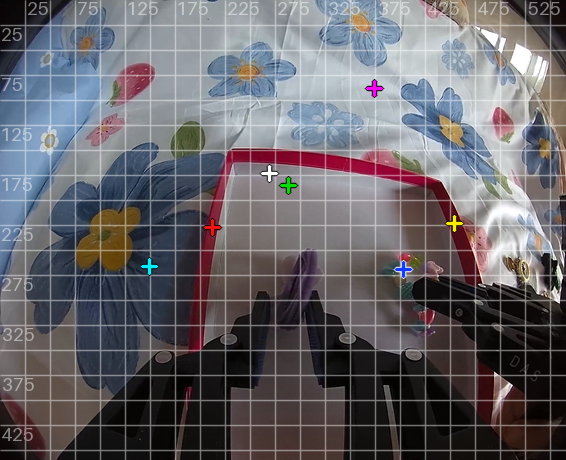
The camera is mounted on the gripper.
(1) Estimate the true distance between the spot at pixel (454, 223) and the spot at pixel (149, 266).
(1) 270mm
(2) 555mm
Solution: 1
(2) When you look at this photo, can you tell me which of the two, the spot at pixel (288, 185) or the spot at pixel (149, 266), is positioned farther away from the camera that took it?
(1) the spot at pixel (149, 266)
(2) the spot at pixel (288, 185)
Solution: 2
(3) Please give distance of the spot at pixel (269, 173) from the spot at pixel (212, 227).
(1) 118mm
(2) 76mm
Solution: 2
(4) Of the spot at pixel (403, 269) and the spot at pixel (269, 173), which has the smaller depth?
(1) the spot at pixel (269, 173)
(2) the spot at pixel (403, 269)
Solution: 2
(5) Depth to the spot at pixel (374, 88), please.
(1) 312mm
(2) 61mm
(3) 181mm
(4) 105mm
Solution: 1
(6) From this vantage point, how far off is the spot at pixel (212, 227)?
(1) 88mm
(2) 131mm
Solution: 2
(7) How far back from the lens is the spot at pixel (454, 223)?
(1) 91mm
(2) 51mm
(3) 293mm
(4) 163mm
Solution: 4
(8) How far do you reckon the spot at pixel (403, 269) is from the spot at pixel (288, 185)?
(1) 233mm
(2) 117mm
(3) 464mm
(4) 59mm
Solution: 2
